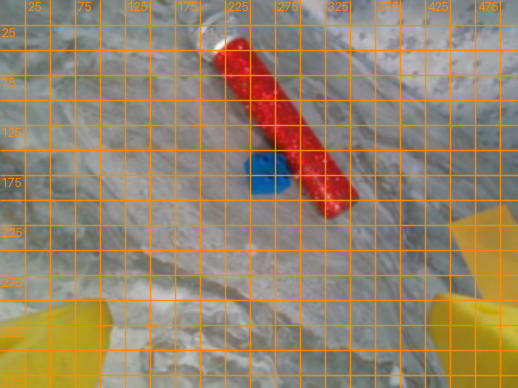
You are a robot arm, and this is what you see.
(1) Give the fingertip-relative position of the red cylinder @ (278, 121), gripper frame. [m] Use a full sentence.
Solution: My fingers reach the red cylinder @ (278, 121) once I move 0.010 meters right, 0.007 meters up and 0.220 meters forward.
